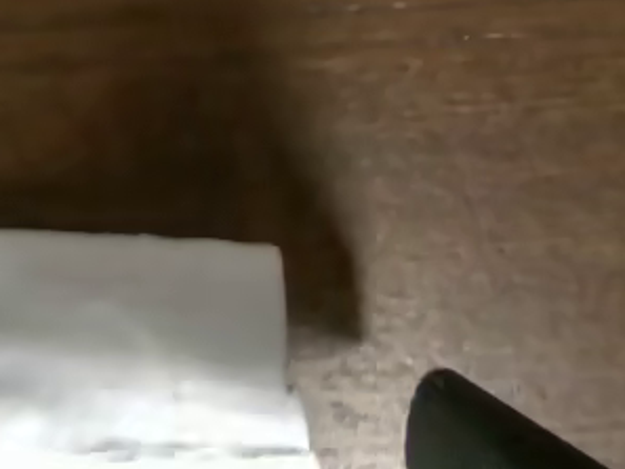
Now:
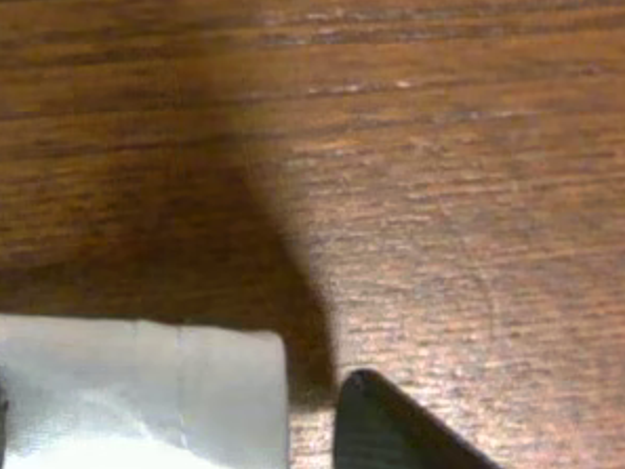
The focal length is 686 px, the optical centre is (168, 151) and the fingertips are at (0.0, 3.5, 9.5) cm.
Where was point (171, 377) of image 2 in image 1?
[170, 293]
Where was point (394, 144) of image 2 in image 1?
[390, 63]
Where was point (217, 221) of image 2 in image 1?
[221, 136]
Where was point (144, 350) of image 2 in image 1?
[144, 266]
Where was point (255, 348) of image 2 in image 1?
[255, 261]
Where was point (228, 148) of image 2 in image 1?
[231, 65]
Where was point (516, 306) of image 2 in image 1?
[500, 223]
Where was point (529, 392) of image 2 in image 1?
[510, 305]
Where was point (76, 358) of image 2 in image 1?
[77, 276]
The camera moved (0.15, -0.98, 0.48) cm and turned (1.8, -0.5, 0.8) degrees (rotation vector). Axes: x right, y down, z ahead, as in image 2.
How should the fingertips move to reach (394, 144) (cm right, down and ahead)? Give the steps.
Match in image 1: (390, 63)
Lens distortion: small
With the camera's turn undone = (390, 63) rotated by (-1.8, 0.5, -0.8) degrees = (395, 81)
Shift in y = 81 - 144 = -63 px
Pixels from centre = 81 - 151 = -70 px
Depth = (focal length · move down - pixels from centre · move ahead) / shift = (686 · (-0.98) - (-70) · 0.48) / (-63) = (-672.28 - (-33.6)) / (-63) = -638.68 / (-63) = 10.1 cm
Right of the camera = (x - centre x) · depth / focal length = (394 - 168) · 10.1 / 686 = 3.3 cm
Down from the camera = (y - centre y) · depth / focal length = (144 - 151) · 10.1 / 686 = -0.1 cm
From the fingertips = (right, down, depth) - fingertips = (3.3, -0.1, 10.1) - (0.0, 3.5, 9.5) = (3.3, -3.6, 0.6) cm
Between the fingers? no
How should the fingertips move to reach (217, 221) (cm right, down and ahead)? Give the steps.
Match in image 1: (221, 136)
Lens distortion: small
With the camera's turn undone = (221, 136) rotated by (-1.8, 0.5, -0.8) degrees = (227, 157)
Shift in y = 157 - 221 = -64 px
Pixels from centre = 157 - 151 = 6 px
Depth = (focal length · move down - pixels from centre · move ahead) / shift = (686 · (-0.98) - 6 · 0.48) / (-64) = (-672.28 - 2.88) / (-64) = -675.16 / (-64) = 10.5 cm
Right of the camera = (x - centre x) · depth / focal length = (217 - 168) · 10.5 / 686 = 0.8 cm
Down from the camera = (y - centre y) · depth / focal length = (221 - 151) · 10.5 / 686 = 1.1 cm
From the fingertips = (right, down, depth) - fingertips = (0.8, 1.1, 10.5) - (0.0, 3.5, 9.5) = (0.8, -2.4, 1.0) cm
Between the fingers? no
